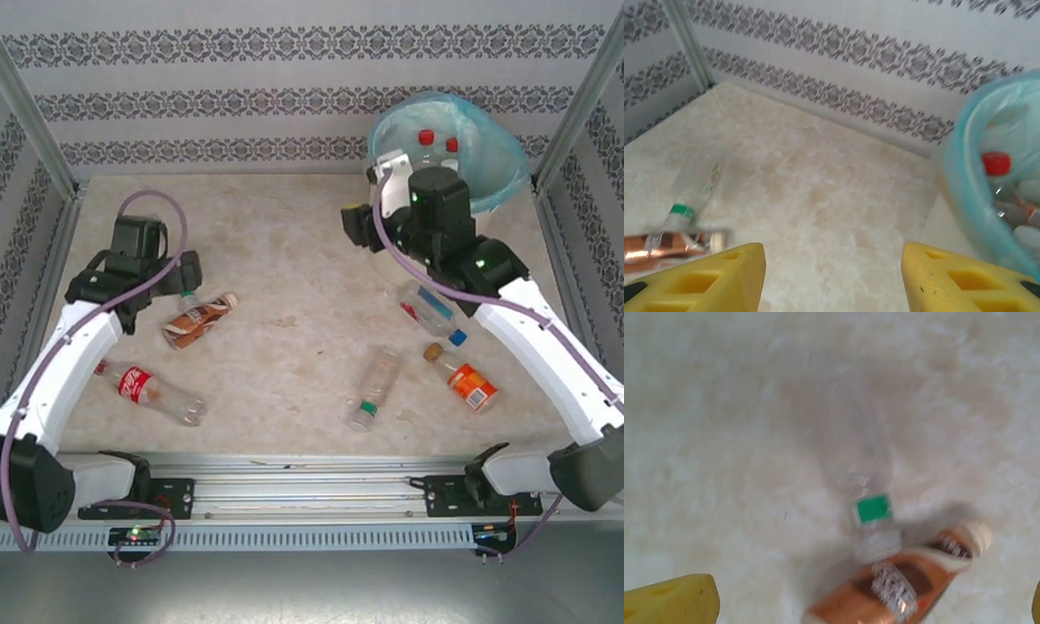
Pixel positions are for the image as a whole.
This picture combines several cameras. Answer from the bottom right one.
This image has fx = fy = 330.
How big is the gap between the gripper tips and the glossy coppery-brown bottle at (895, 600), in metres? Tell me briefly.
The glossy coppery-brown bottle at (895, 600) is 0.143 metres away.

